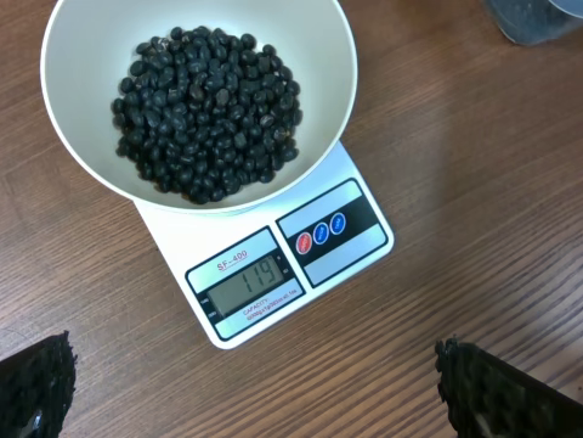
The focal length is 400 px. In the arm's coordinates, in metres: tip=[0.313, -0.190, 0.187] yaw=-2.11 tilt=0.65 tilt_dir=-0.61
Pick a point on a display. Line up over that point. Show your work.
Display: at (260, 275)
Spot straight below the gripper: (250, 317)
Error right in the image: about 0.006 m
Error up in the image: about 0.028 m
Image right, in the arm's axes = (cos(yaw), sin(yaw)) = (cos(-2.11), sin(-2.11)) = (-0.513, -0.858)
Image up, in the arm's axes = (-sin(yaw), cos(yaw)) = (0.858, -0.513)
Move = error right * image right + error up * image up = 0.006 * (-0.513, -0.858) + 0.028 * (0.858, -0.513) = (0.021, -0.020) m
New position = tip + move = (0.313, -0.190) + (0.021, -0.020) = (0.334, -0.210) m
Length of the move = sqrt(0.021^2 + (-0.020)^2) = 0.029 m
Lined up to begin with (within 0.02 m)? 0.029 >= 0.02, so no
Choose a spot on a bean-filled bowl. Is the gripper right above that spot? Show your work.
Bean-filled bowl: at (198, 122)
Spot straight below the gripper: (250, 317)
Error right in the image: about -0.035 m
Error up in the image: about 0.123 m
Image right, in the arm's axes = (cos(yaw), sin(yaw)) = (cos(-2.11), sin(-2.11)) = (-0.513, -0.858)
Image up, in the arm's axes = (-sin(yaw), cos(yaw)) = (0.858, -0.513)
Move = error right * image right + error up * image up = -0.035 * (-0.513, -0.858) + 0.123 * (0.858, -0.513) = (0.123, -0.033) m
New position = tip + move = (0.313, -0.190) + (0.123, -0.033) = (0.436, -0.223) m
Length of the move = sqrt(0.123^2 + (-0.033)^2) = 0.127 m
Lined up (within 0.02 m)? 0.127 >= 0.02, so no
